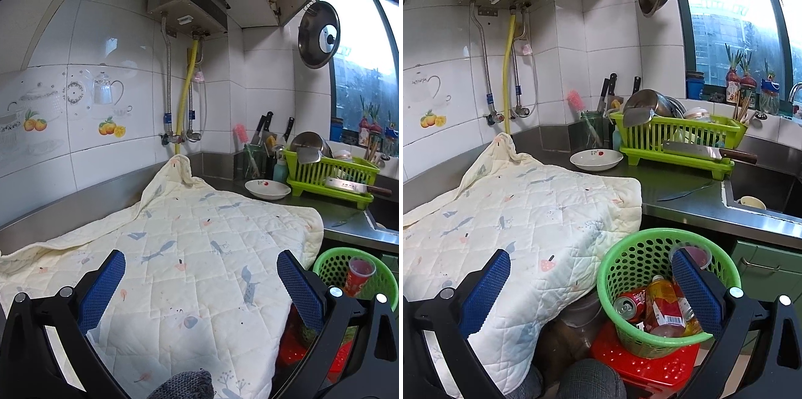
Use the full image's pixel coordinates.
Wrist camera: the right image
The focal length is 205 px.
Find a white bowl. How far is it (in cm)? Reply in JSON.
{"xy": [597, 158], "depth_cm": 75.2}
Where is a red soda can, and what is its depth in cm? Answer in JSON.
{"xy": [628, 303], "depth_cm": 38.1}
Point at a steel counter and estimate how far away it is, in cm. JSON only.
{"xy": [686, 200], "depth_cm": 47.6}
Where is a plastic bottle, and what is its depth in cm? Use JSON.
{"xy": [666, 310], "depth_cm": 31.0}
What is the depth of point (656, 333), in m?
0.284
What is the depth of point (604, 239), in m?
0.452
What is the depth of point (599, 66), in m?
0.867
